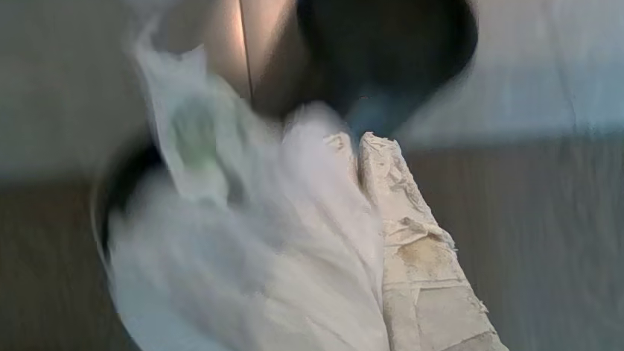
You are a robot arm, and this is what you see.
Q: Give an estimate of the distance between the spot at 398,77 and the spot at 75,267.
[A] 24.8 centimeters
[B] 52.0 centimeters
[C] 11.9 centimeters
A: [B]
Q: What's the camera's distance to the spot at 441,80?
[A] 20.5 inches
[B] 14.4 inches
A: [A]
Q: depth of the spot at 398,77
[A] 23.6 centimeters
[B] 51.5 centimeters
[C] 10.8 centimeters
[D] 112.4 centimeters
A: [B]
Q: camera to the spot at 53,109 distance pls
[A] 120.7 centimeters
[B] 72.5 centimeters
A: [B]
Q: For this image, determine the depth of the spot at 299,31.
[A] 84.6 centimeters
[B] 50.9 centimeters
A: [B]
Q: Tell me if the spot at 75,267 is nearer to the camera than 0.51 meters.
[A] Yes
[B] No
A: [B]
